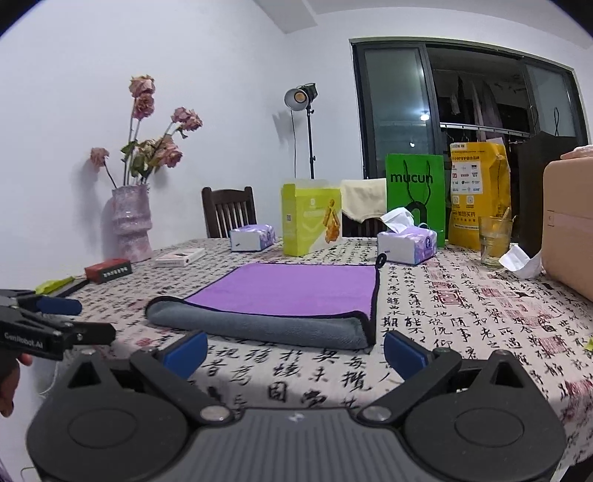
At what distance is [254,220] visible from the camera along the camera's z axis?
1581mm

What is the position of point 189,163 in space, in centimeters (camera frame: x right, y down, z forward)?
(-49.1, -46.8, 111.6)

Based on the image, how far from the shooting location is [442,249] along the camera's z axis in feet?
2.30

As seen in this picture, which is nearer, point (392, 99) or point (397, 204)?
point (397, 204)

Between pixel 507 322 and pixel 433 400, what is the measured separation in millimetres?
315

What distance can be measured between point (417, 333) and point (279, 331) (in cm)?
15.2

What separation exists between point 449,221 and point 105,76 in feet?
4.13

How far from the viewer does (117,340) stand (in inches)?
11.39

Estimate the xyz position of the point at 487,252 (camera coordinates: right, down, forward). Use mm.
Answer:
(421, -32, 506)

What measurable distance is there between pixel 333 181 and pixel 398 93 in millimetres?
1020

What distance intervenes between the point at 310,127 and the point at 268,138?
0.37m

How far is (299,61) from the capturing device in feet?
6.48

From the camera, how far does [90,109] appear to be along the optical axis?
59.0 cm

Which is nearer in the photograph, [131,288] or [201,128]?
[131,288]

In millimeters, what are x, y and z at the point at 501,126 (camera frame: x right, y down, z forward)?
(2544, -1758, 2396)

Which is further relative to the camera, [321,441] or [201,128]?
[201,128]

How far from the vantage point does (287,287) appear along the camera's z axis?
0.46 meters

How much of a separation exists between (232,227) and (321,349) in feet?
4.14

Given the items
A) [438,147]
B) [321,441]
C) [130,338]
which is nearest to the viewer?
[321,441]

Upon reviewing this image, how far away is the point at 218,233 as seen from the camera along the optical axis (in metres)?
1.29

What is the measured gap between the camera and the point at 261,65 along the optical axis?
1624 mm

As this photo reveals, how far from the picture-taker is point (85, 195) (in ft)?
2.13

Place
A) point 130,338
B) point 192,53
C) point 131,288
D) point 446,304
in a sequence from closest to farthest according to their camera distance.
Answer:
point 130,338, point 446,304, point 131,288, point 192,53
